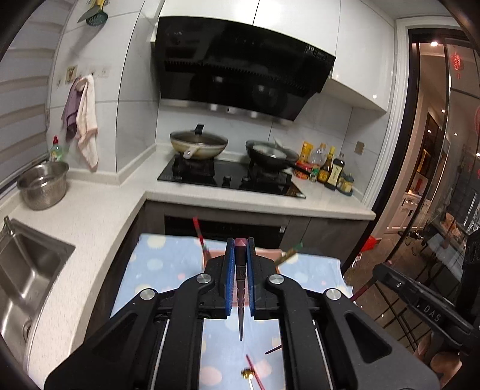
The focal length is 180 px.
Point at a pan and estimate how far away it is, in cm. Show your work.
Pixel: (270, 156)
Edge pixels: (275, 170), (280, 146)
Apparent size = √((280 - 275)² + (170 - 146)²) = 25 px
Actual size ≈ 13.8 cm
Depth = focal length · actual size / apparent size = 180 · 13.8 / 25 = 99.4 cm
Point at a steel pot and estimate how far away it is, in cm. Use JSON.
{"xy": [214, 142], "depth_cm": 91.8}
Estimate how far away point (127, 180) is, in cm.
73.1
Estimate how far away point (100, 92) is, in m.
0.482
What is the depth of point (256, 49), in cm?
66.9
